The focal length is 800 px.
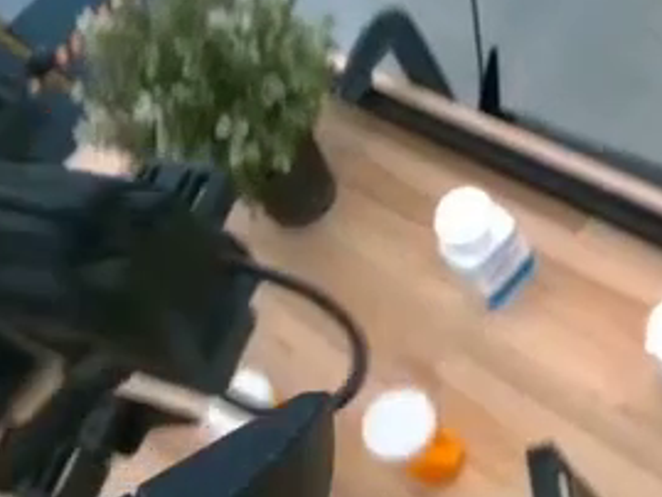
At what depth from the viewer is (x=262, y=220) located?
712 millimetres

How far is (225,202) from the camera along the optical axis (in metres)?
0.436

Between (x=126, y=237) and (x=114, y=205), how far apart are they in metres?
0.011

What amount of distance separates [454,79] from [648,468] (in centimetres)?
159.5

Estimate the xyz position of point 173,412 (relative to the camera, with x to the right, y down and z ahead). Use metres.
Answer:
(-0.080, 0.086, 0.436)

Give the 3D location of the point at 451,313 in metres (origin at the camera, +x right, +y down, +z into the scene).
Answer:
(0.087, 0.047, 0.567)

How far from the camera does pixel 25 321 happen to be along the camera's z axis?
295 millimetres

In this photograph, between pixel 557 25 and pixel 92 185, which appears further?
pixel 557 25

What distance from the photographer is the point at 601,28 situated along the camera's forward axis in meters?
1.809

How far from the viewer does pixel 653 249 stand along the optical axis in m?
0.515

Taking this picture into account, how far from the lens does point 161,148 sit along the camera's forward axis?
56.0 cm

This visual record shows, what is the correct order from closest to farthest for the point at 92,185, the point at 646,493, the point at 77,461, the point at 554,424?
the point at 92,185 < the point at 77,461 < the point at 646,493 < the point at 554,424

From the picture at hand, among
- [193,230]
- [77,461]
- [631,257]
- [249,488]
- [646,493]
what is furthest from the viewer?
[631,257]

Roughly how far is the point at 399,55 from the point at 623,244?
300 millimetres

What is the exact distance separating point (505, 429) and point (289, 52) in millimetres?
286

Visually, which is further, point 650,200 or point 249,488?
point 650,200

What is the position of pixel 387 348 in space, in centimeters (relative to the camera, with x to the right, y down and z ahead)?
(4.3, 7.2, 57.8)

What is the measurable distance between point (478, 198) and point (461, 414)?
0.472 ft

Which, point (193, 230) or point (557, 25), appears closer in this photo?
point (193, 230)

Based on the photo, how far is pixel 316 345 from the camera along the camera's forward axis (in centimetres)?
61.0

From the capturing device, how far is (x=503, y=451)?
49.2 centimetres

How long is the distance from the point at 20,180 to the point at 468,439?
32.5 cm

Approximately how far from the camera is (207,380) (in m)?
0.319
